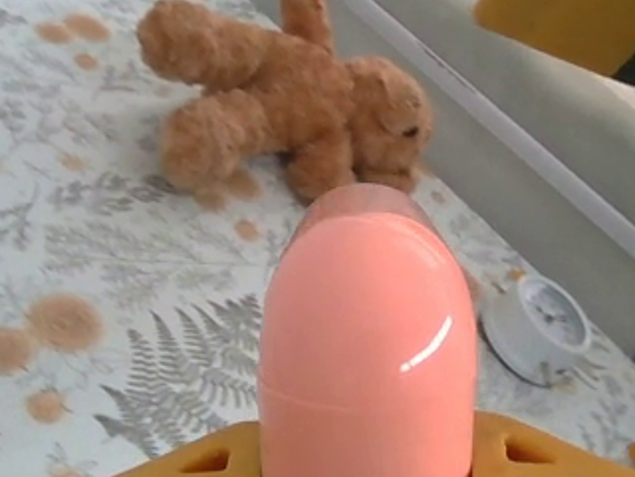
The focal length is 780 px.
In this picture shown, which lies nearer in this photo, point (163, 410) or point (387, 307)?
point (387, 307)

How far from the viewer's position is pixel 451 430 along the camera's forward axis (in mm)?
71

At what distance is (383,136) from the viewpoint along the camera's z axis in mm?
698

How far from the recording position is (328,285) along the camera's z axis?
71 mm

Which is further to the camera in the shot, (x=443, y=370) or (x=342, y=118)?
(x=342, y=118)

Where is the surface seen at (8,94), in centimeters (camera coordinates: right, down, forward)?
(-22.4, -10.5, 56.9)

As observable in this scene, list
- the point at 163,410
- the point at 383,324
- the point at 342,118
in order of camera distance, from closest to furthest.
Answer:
the point at 383,324 → the point at 163,410 → the point at 342,118

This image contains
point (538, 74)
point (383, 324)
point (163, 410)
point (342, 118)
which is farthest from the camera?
point (538, 74)

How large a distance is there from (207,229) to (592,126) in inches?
18.62

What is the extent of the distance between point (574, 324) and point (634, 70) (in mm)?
478

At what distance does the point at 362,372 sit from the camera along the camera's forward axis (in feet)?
0.22

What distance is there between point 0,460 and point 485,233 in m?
0.52

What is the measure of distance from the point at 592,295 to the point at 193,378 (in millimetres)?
560

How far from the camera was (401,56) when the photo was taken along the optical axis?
3.034ft

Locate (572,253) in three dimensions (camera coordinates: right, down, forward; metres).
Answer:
(0.290, 0.016, 0.880)

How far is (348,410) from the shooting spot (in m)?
0.07

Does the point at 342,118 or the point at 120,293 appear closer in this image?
the point at 120,293

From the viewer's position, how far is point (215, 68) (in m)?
0.59

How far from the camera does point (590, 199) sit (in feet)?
2.79

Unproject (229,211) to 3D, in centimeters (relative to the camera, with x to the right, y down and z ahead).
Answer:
(-6.7, -2.1, 60.2)

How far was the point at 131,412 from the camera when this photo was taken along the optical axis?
1.434ft

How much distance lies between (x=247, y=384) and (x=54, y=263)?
13.8 cm

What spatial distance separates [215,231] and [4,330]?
0.18 metres
